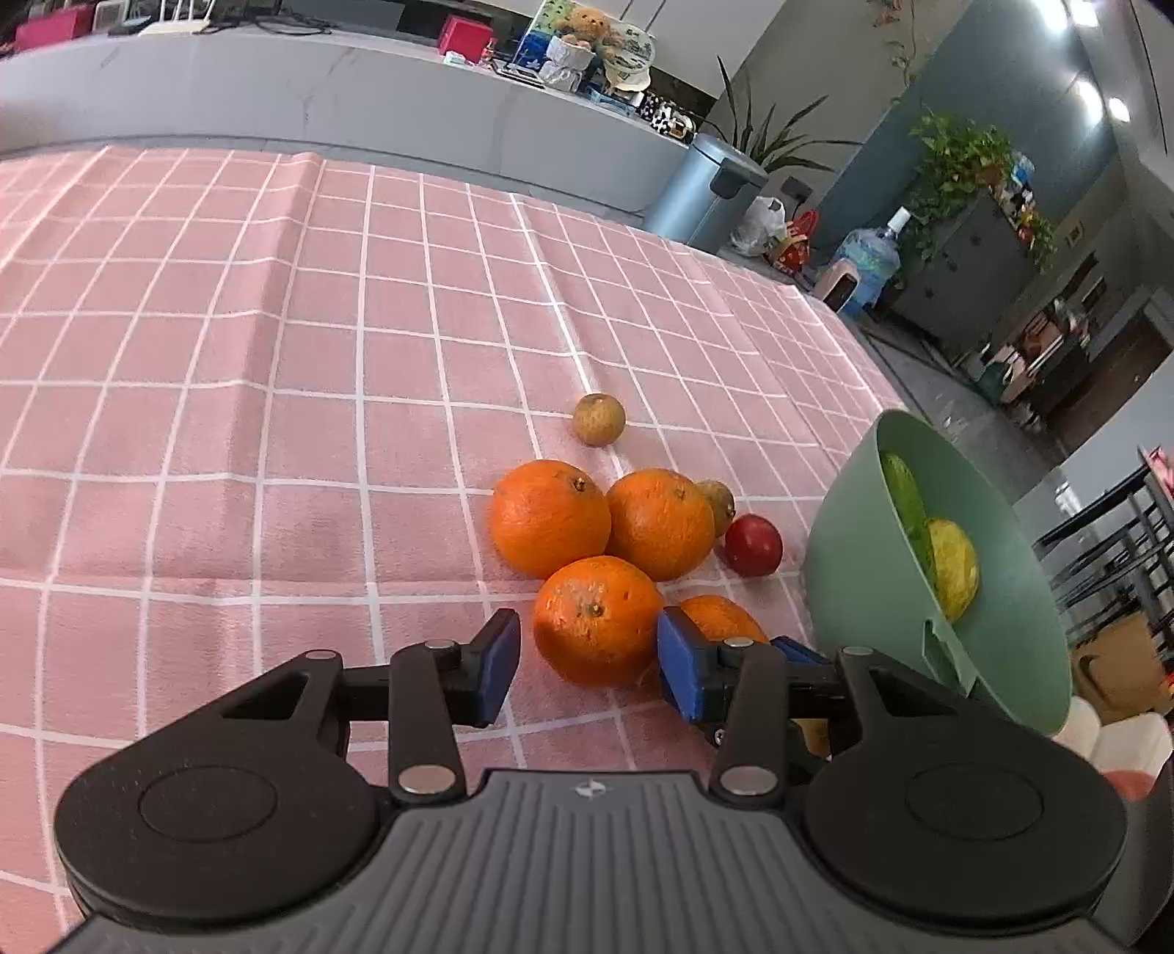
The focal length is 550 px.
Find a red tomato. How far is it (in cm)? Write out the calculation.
Location: (752, 538)
Opposite edges: (753, 514), (753, 576)
Span in the image = 576 - 514 = 62 px
Physical span: about 2.9 cm
Depth = focal length * physical span / span in the image = 550 * 2.9 / 62 = 25.7 cm
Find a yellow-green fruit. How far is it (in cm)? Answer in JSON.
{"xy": [955, 561], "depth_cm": 25.1}
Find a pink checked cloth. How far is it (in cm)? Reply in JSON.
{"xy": [275, 379], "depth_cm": 19.7}
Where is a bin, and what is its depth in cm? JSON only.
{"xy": [715, 183], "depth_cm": 129.4}
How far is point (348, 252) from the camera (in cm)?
26.7
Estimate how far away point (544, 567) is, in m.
0.189
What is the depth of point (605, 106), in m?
1.374
